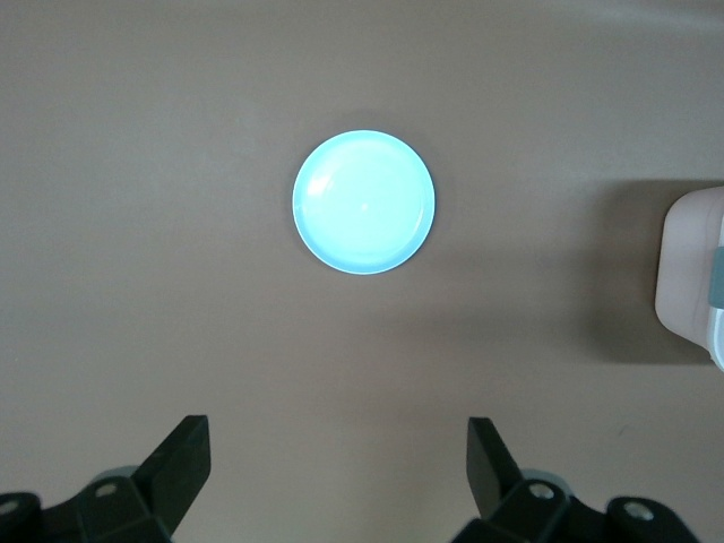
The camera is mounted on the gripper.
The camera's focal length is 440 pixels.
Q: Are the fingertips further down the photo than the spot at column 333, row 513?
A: No.
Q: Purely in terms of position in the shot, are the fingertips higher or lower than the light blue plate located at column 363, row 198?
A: In the shot, the fingertips appear lower than the light blue plate located at column 363, row 198.
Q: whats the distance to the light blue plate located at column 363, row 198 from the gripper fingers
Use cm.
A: About 44.9 cm straight-line.
